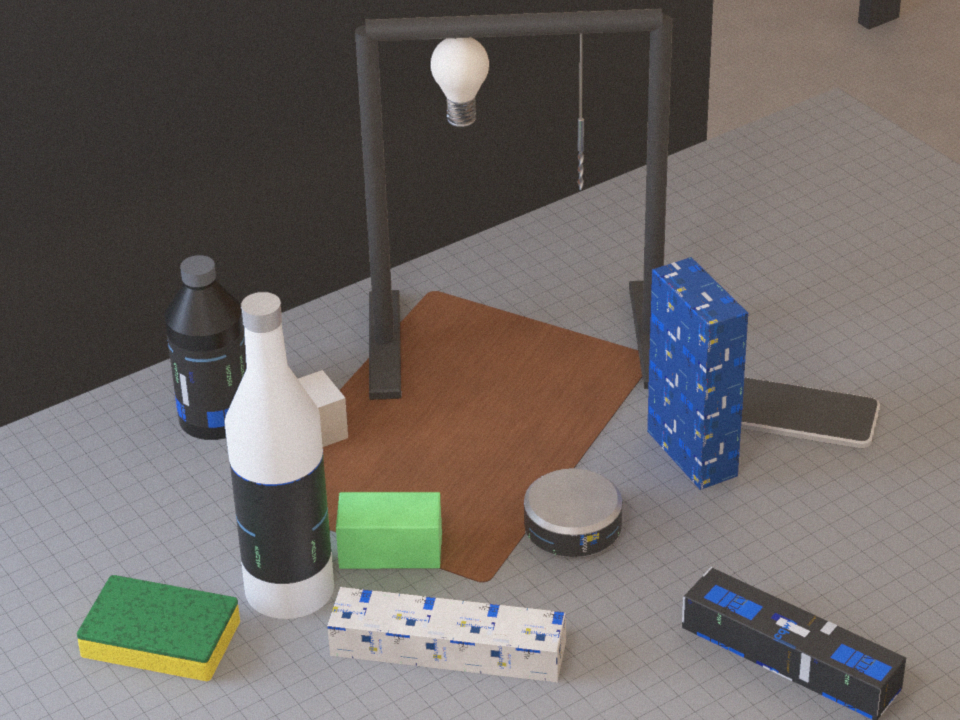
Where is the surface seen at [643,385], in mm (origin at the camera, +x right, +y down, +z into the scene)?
(154, 24, 2133)

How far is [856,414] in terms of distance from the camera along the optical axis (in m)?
2.087

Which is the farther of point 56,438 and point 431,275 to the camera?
point 431,275

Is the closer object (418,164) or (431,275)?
(431,275)

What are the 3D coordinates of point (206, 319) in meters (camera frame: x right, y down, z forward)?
(-0.243, -0.036, 2.016)

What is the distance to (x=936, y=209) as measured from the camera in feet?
7.741

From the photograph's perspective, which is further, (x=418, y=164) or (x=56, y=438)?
(x=418, y=164)

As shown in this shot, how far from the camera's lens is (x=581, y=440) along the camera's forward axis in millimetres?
2077

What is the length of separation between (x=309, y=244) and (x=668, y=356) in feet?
2.182

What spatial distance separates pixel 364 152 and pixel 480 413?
266mm

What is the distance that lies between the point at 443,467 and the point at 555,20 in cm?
41.2

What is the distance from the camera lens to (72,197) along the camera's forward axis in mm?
2323

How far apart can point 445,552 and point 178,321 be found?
0.317 m

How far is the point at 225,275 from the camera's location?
2.495 m

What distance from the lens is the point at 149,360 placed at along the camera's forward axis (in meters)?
2.495

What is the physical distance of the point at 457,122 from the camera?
202.1 centimetres

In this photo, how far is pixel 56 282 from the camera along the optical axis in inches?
93.18
